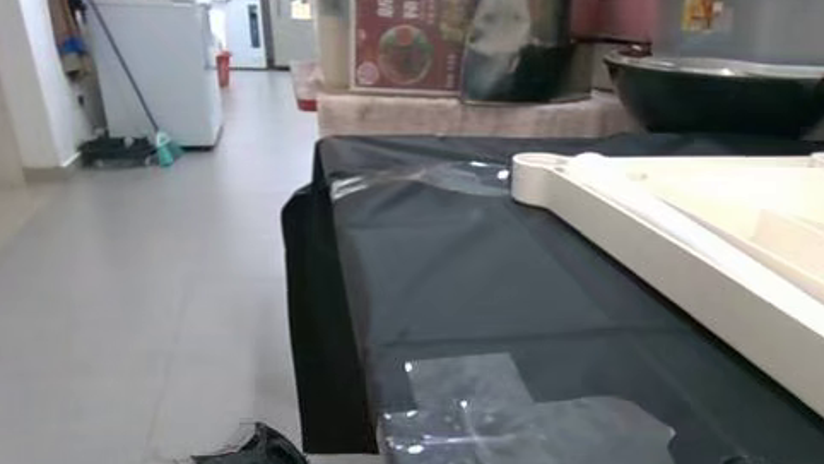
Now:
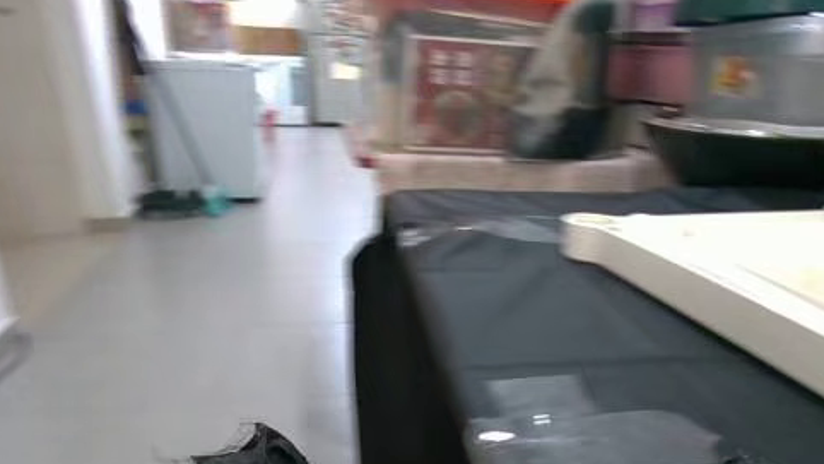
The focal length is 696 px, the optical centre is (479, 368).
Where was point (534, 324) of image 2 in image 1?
[469, 291]
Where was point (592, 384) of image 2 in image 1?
[525, 365]
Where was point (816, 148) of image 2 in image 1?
[790, 89]
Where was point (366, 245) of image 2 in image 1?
[297, 197]
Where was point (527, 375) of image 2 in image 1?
[454, 355]
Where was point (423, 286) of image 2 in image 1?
[347, 246]
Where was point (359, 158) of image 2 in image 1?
[301, 100]
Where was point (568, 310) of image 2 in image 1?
[509, 274]
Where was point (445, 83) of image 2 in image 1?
[392, 15]
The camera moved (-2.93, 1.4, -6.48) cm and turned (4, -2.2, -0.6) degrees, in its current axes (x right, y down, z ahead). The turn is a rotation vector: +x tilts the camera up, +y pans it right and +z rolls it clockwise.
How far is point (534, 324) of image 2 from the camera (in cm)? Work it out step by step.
In image 1: (469, 291)
Lens distortion: small
Without the rotation = (469, 291) rotated by (-4, 2.2, 0.6) degrees = (496, 340)
Disparity in x = 496 - 534 = -38 px
Pixels from centre = 496 - 479 = 17 px
Depth = (focal length × move right - pixels from centre × move ahead) / disparity = (696 × (-2.93) - 17 × (-6.48)) / (-38) = (-2039.28 - (-110.16)) / (-38) = -1929.12 / (-38) = 50.8 cm
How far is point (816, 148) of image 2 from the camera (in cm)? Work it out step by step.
In image 1: (790, 89)
Lens distortion: small
Without the rotation = (790, 89) rotated by (-4, 2.2, 0.6) degrees = (817, 143)
Disparity in y = 143 - 148 = -5 px, too small to triangulate
Depth ≈ 95.1 cm
